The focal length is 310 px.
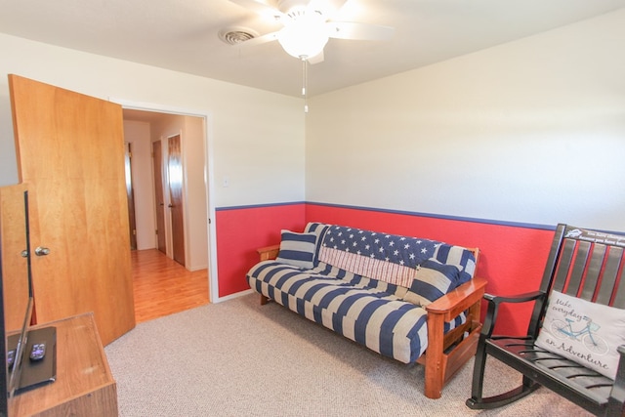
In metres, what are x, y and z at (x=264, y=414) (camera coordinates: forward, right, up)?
(1.74, -0.27, -1.16)

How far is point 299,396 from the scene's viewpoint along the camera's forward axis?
1.87 meters

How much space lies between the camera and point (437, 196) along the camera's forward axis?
106 inches

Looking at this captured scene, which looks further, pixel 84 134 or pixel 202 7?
pixel 84 134

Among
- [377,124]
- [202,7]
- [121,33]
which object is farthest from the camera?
[377,124]

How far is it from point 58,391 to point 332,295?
164 centimetres

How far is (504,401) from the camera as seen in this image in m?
1.78

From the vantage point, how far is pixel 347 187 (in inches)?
136

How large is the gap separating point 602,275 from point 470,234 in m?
0.87

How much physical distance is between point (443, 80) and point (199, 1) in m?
1.93

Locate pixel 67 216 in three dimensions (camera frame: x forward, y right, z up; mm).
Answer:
(2125, -1682, -54)

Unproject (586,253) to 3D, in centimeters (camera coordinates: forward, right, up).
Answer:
(184, 163, -27)

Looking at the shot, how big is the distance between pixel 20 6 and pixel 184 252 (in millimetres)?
3217

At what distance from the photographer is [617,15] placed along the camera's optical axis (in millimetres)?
1791

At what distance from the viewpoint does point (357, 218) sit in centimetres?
337

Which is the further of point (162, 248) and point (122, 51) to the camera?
point (162, 248)

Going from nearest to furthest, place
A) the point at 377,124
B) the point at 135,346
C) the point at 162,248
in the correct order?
the point at 135,346 < the point at 377,124 < the point at 162,248

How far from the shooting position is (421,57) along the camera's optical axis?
2.46 meters

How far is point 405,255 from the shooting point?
257 centimetres

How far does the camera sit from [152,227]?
5488mm

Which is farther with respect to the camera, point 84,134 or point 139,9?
point 84,134

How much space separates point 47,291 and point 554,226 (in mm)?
3408

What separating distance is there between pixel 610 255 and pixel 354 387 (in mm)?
1686
